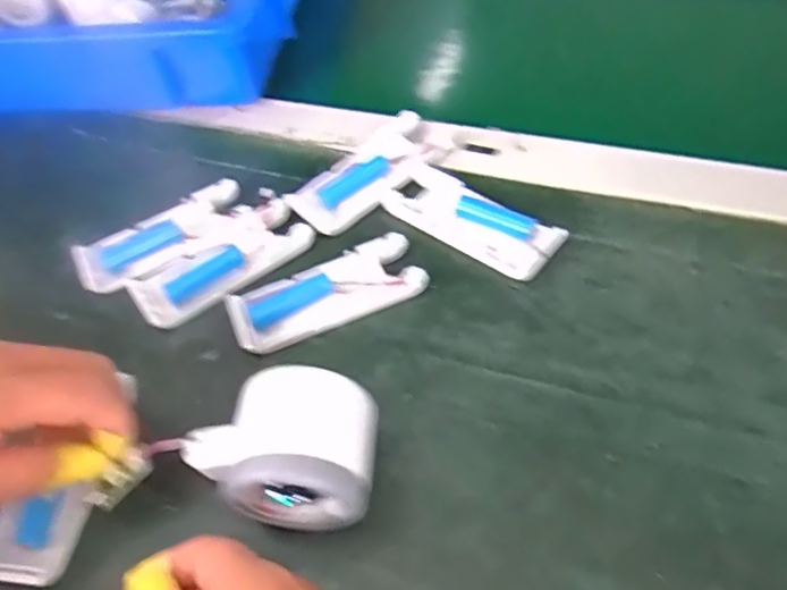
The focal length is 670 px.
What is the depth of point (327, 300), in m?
0.369
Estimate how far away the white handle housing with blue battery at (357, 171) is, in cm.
42.8
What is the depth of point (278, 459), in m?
0.272
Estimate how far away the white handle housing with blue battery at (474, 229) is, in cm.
39.9
